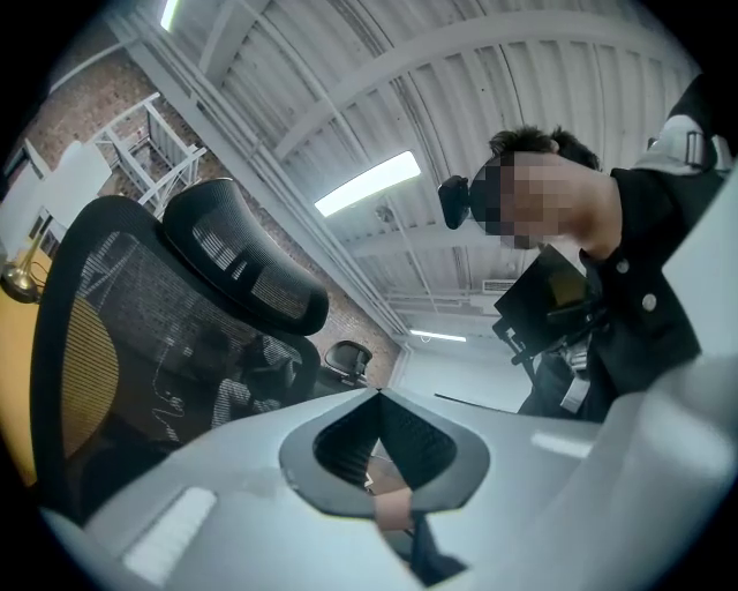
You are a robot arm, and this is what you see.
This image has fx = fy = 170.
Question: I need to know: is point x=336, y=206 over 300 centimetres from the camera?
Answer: Nope.

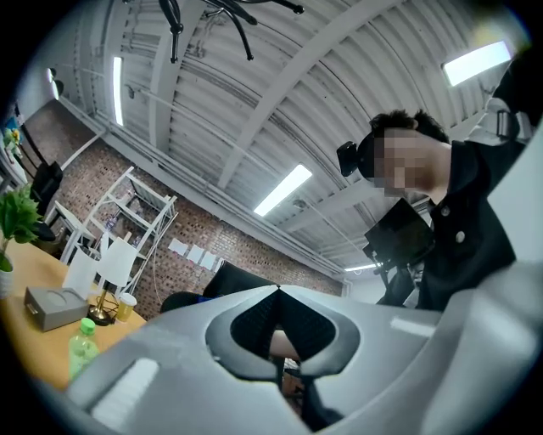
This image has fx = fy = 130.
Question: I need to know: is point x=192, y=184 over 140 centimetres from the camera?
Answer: Yep.

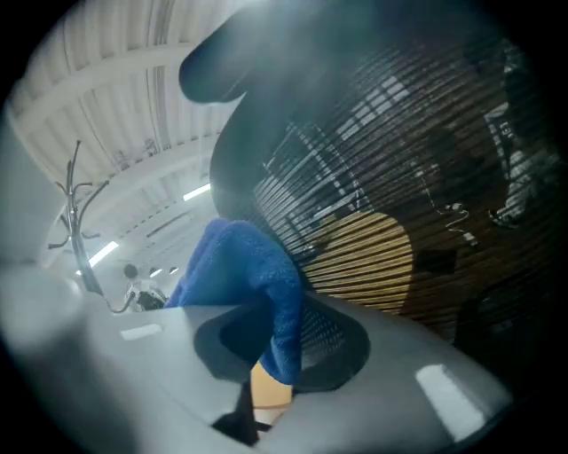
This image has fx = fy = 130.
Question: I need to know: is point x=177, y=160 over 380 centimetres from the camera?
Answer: Nope.

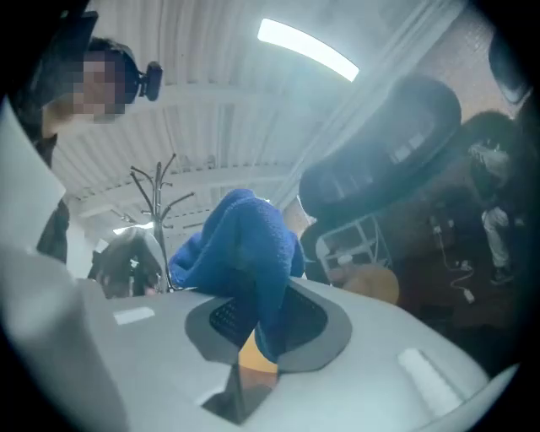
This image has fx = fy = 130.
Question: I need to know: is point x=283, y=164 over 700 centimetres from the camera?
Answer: Nope.

